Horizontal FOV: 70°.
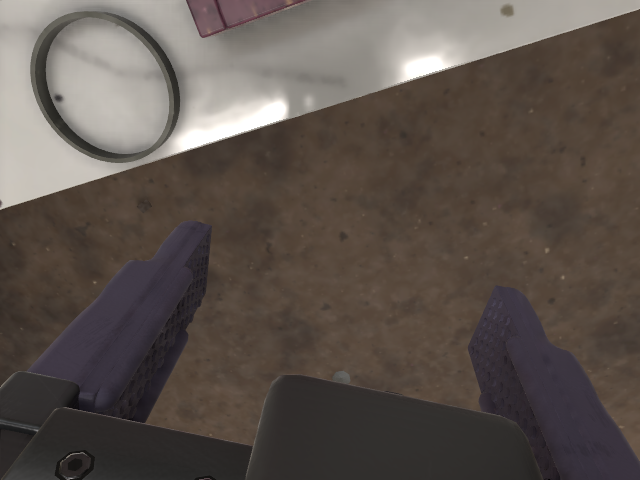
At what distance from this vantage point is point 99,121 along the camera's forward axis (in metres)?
0.255

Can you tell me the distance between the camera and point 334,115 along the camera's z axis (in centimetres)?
93.3

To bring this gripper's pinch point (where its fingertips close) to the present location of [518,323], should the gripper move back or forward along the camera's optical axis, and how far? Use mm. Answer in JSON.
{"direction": "back", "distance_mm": 24}

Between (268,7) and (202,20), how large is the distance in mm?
31

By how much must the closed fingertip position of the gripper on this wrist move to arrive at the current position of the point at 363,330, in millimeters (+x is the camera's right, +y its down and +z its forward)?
(103, 216, 1018)

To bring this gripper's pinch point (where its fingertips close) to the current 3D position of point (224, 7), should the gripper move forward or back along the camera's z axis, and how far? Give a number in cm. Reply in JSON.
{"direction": "forward", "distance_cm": 4.7}

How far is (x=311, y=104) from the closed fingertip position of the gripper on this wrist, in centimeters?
12.3

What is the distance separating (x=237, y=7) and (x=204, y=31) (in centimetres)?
1.9

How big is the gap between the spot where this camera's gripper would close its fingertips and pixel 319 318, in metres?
1.029

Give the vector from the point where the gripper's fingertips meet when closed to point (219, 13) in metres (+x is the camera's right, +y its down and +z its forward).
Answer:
(-0.054, -0.118, 0.048)

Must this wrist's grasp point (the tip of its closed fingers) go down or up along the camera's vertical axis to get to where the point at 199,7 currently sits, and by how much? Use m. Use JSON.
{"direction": "up", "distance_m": 0.121}

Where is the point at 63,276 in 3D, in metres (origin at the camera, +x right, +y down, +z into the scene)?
(-0.661, 0.094, 1.176)

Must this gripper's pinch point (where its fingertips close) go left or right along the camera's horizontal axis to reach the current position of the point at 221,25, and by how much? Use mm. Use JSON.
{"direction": "left", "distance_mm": 53}

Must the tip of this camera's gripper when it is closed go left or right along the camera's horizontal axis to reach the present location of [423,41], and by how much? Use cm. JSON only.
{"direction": "right", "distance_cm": 4.2}

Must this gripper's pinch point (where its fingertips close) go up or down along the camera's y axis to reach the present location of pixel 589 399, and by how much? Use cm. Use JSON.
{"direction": "down", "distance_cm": 2.1}

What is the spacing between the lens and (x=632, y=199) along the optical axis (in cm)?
96.1

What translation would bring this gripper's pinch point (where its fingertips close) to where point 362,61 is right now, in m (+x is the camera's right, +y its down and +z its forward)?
(0.013, -0.106, 0.072)

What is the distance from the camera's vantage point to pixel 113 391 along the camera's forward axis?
3.42 inches

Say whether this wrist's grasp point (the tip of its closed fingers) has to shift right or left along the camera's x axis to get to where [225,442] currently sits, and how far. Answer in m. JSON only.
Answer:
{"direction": "left", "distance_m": 0.023}
